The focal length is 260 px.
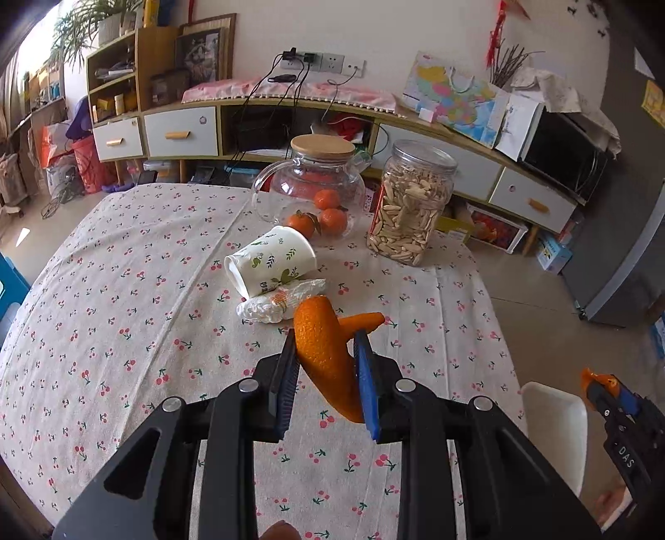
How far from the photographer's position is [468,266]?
1.203 ft

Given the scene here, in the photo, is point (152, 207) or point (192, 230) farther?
point (152, 207)

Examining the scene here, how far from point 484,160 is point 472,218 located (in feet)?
0.911

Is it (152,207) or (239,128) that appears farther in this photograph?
(239,128)

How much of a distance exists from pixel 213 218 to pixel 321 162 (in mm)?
183

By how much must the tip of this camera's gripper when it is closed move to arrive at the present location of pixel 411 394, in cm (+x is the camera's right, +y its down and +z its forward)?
(2.6, 0.2, -6.0)

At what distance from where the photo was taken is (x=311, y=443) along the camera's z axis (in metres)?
0.179

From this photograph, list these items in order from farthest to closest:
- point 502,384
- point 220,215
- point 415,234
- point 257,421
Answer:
point 220,215, point 415,234, point 502,384, point 257,421

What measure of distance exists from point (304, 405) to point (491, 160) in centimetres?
92.6

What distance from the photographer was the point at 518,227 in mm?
877

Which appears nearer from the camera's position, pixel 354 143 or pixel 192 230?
pixel 192 230

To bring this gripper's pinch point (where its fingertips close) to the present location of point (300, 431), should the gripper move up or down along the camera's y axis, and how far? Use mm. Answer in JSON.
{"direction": "down", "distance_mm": 96}

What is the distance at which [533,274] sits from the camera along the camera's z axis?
898 millimetres

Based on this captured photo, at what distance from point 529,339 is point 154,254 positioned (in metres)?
1.027

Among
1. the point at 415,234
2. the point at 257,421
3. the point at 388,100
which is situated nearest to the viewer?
the point at 257,421

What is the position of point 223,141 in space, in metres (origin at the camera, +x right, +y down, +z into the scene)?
(-0.375, -0.485, 0.782)

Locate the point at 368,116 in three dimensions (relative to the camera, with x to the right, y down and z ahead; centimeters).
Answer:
(13.0, -50.5, 69.7)

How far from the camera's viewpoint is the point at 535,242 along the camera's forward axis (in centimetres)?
101.5

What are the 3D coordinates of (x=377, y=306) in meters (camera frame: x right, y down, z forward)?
(0.057, 0.036, 0.286)

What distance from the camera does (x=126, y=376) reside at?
180mm

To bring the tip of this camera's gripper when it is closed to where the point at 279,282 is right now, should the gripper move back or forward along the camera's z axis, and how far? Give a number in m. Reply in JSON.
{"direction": "forward", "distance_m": 0.126}

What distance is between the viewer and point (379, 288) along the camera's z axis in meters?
0.306

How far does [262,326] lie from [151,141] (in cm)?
102.2

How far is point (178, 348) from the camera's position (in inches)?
8.44

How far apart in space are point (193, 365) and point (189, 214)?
0.249 m

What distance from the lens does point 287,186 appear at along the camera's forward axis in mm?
309

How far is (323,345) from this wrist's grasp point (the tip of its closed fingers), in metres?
0.030
